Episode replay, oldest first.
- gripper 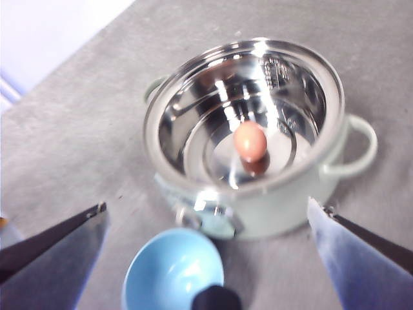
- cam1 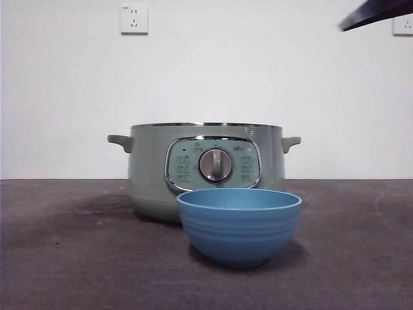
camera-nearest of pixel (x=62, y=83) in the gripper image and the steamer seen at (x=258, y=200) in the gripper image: the steamer seen at (x=258, y=200) in the gripper image
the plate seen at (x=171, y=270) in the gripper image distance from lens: 37.7 cm
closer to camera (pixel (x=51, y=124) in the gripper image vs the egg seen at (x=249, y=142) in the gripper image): the egg seen at (x=249, y=142) in the gripper image
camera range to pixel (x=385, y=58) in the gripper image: 48.6 cm
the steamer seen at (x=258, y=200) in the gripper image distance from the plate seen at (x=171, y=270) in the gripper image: 17.4 cm
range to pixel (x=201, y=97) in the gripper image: 41.4 cm
